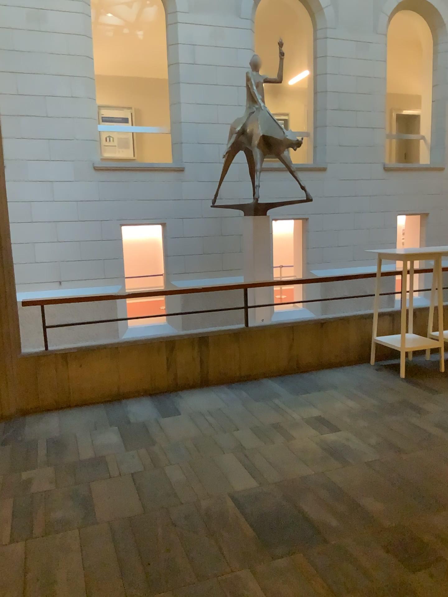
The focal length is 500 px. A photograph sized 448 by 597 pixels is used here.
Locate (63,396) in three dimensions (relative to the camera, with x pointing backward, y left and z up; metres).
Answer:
(-4.21, 1.36, -0.89)

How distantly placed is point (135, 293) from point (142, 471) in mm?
1833

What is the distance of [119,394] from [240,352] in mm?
1198

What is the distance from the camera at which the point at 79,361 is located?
167 inches

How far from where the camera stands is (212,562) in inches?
88.6

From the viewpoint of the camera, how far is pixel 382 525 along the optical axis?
2459 millimetres

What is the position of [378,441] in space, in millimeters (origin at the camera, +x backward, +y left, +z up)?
(-3361, -1051, -1010)

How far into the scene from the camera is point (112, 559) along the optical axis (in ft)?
7.47

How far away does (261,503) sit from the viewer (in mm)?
2676

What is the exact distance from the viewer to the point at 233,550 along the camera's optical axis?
2320 mm

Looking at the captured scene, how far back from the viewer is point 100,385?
14.2 ft

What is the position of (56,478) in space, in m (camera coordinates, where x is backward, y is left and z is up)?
(-3.01, 1.01, -1.13)

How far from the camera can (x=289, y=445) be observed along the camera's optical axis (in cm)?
335

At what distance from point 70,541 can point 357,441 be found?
193 cm

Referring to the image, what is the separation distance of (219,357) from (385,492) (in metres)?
2.22

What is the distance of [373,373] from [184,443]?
2.23 meters

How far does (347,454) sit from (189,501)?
1.09 metres

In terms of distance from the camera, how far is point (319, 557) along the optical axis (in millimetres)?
2250
